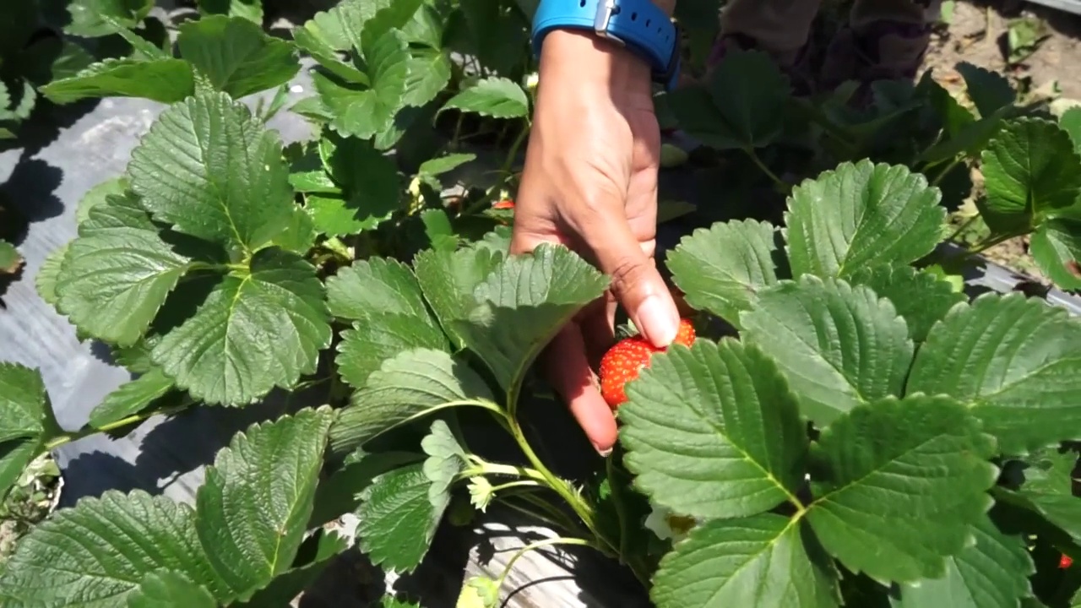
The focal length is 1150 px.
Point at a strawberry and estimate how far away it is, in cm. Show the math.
Position in the image: (632, 361)
Endpoints: (601, 387), (689, 320)
Span in pixels = √((689 − 601)² + (387 − 320)²) = 111 px
True span ≈ 4.4 cm
Distance from the camera = focal length × true span ÷ span in pixels = 1150 × 4.4 ÷ 111 = 45.6 cm
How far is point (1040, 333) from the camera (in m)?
0.386
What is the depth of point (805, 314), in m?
0.401
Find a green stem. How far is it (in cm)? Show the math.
Position in the image: (570, 497)
Endpoints: (507, 418), (643, 584)
Span in pixels = √((643 − 507)² + (584 − 418)²) = 215 px
True span ≈ 9.0 cm
Distance from the camera = focal length × true span ÷ span in pixels = 1150 × 9.0 ÷ 215 = 48.1 cm
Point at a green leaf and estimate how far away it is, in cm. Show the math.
Position in the image: (899, 485)
Endpoints: (837, 557), (966, 412)
Span in pixels = √((966 − 837)² + (557 − 412)²) = 194 px
True span ≈ 6.1 cm
Distance from the camera = focal length × true span ÷ span in pixels = 1150 × 6.1 ÷ 194 = 36.2 cm
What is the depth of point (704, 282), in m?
0.461
